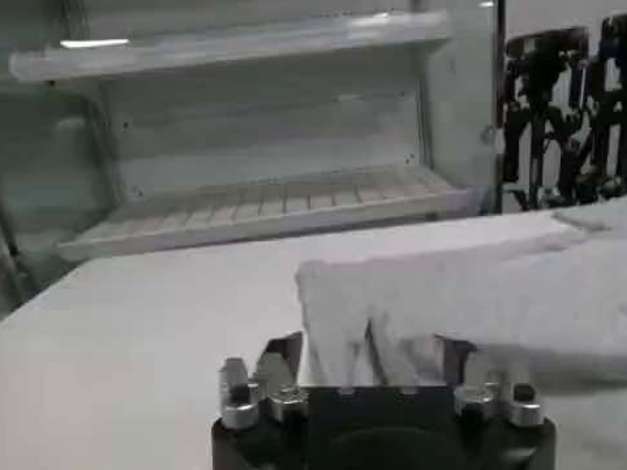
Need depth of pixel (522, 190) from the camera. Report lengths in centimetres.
Roughly 114.8 cm from the viewpoint.
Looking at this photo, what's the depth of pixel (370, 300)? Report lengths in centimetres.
It's roughly 38.6 cm from the lens.
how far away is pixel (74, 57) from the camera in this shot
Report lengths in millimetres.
The camera is 872 mm from pixel (74, 57).
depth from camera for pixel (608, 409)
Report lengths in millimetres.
The camera is 239 mm from pixel (608, 409).
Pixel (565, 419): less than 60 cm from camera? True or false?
True.
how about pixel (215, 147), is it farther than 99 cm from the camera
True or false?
True.
